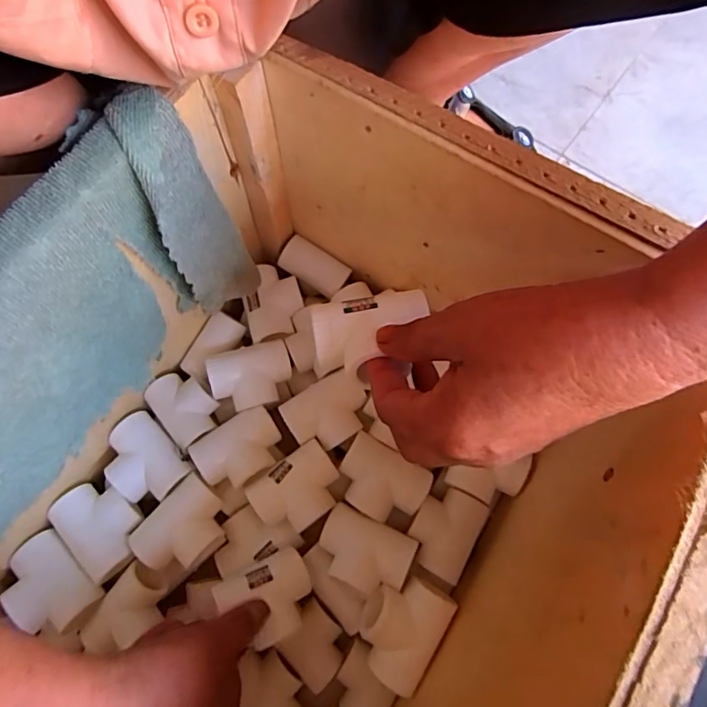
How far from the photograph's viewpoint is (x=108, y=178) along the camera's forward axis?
0.224 m

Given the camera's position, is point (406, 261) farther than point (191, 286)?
Yes

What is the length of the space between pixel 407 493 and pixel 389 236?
0.182 m

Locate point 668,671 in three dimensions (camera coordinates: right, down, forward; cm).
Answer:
(10.0, 10.1, 17.3)

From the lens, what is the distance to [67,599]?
33.8cm

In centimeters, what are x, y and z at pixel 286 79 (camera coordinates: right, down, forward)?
(-3.6, -14.5, 25.2)

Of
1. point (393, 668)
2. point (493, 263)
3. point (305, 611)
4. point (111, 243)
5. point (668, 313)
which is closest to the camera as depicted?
point (668, 313)

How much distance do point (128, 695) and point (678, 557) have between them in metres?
0.229

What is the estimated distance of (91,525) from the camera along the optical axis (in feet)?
1.166

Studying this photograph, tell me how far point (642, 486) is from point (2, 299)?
0.288 meters

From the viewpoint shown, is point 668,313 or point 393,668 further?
point 393,668

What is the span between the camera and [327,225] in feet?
1.237

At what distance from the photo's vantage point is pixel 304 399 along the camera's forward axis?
0.384 metres

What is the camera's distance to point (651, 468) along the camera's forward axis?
222 mm

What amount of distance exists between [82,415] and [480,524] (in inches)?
11.02

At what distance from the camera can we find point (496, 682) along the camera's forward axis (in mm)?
243

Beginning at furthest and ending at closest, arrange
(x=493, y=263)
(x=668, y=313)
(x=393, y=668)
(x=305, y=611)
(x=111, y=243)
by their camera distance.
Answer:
(x=305, y=611) > (x=393, y=668) > (x=493, y=263) > (x=111, y=243) > (x=668, y=313)

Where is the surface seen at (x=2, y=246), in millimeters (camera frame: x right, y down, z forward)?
(-155, -47, 207)

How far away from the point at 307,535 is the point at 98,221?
0.269m

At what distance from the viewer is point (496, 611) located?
294 mm

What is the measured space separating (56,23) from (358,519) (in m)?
0.325

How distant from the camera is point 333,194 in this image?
334mm

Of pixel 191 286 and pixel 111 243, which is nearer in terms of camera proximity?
pixel 111 243
